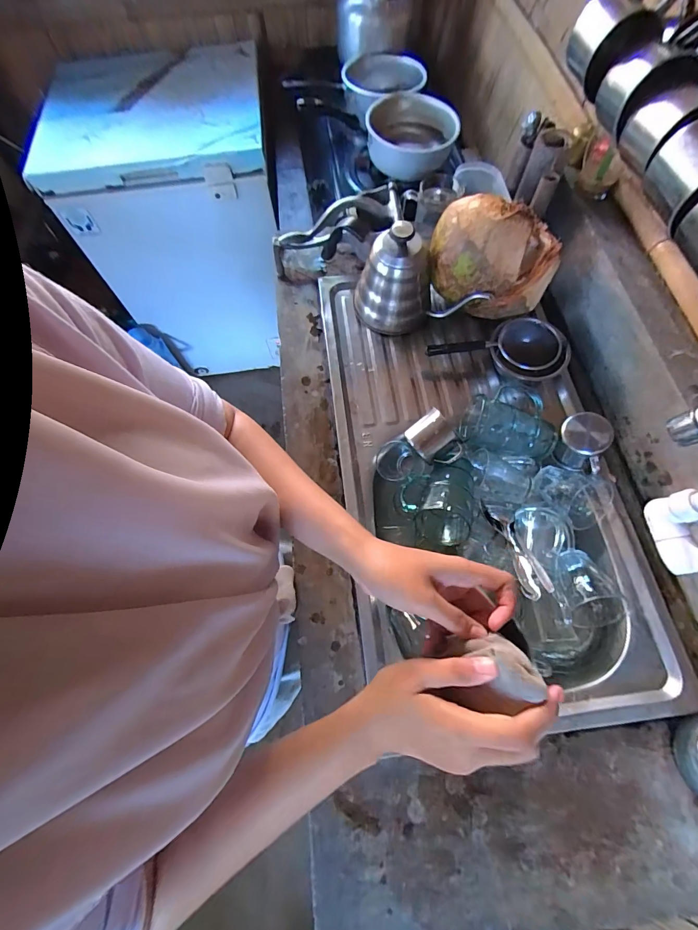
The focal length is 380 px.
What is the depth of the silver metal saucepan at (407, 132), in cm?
84.4
